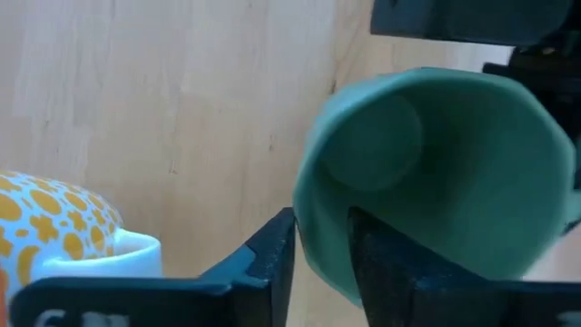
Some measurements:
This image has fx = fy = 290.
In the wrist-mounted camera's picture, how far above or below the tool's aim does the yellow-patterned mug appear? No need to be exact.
down by 4mm
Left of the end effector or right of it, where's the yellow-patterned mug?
left
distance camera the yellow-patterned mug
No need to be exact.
103mm
